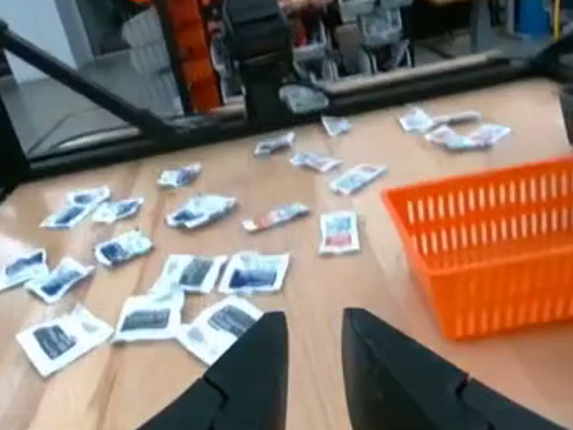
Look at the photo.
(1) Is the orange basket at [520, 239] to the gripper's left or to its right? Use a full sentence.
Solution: To grasp the orange basket at [520, 239], the jaws have to slide right.
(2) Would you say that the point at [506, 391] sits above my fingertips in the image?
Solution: No.
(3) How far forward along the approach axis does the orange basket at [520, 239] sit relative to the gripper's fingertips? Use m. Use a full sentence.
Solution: Measured along the approach axis, the fingertips are short of the orange basket at [520, 239] by 0.257 m.
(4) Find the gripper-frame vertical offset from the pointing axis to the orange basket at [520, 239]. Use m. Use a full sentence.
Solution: For the arm to point straight at the orange basket at [520, 239], its up/down shift in the gripper's frame is 0.078 m down.
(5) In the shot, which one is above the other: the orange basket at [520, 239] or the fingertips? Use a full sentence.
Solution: The orange basket at [520, 239] appears above the fingertips in the shot.
